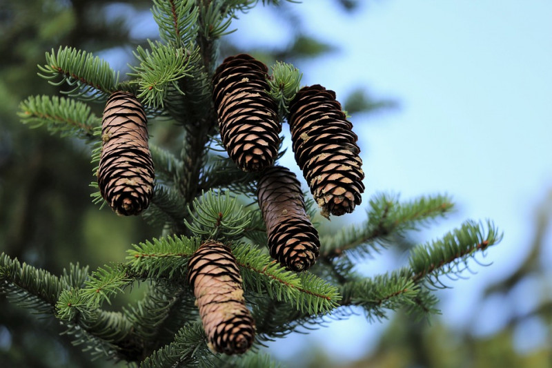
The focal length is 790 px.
the hanging pine cone seen at (326, 150) width, estimated:
5 cm
camera depth of the conifer branch seen at (383, 224):
80 cm
the hanging pine cone seen at (326, 150) overall length:
11 cm
the hanging pine cone seen at (326, 150) depth from viewpoint:
63 cm
